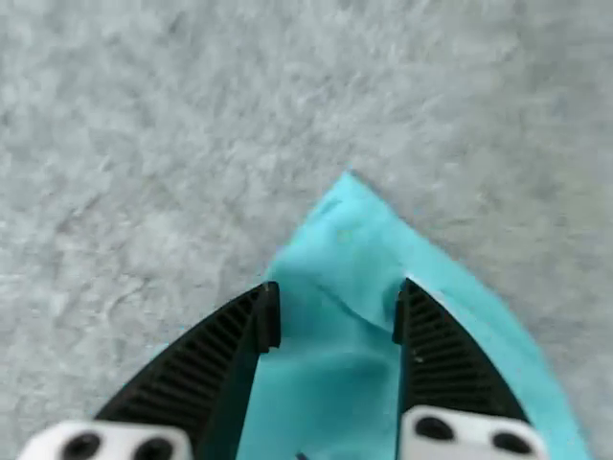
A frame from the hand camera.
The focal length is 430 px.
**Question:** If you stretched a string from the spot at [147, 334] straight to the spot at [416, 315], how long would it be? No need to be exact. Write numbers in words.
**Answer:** Ninety-three millimetres.

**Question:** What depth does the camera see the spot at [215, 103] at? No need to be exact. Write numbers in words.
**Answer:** One hundred thirty-four millimetres.

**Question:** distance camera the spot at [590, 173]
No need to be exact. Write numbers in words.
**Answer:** One hundred fifty-five millimetres.

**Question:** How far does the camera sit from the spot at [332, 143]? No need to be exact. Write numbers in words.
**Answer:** One hundred forty-three millimetres.

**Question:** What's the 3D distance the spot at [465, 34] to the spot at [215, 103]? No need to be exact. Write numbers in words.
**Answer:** Eighty-two millimetres.

